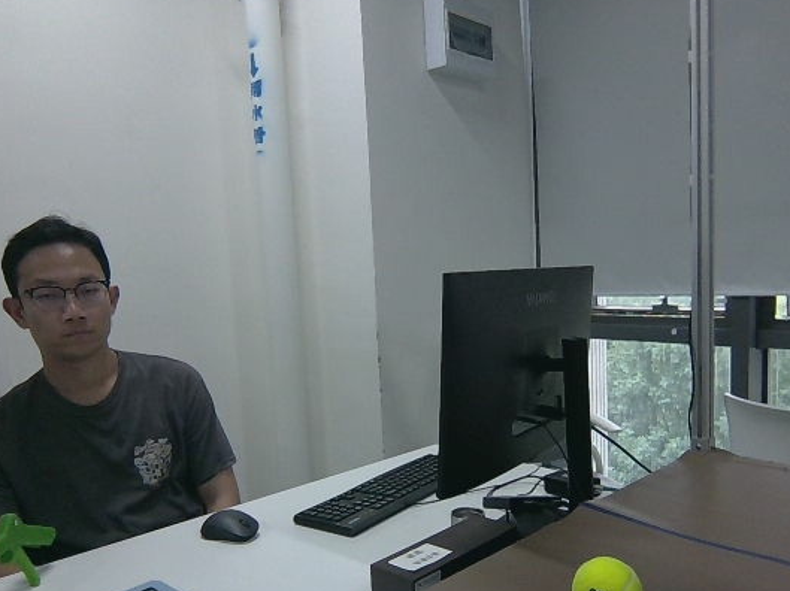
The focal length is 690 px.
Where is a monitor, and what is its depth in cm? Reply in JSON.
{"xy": [515, 326], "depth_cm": 108.0}
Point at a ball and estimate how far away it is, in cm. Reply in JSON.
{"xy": [605, 587], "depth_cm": 66.5}
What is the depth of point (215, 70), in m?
2.387
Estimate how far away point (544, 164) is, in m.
2.877
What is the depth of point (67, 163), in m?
2.099
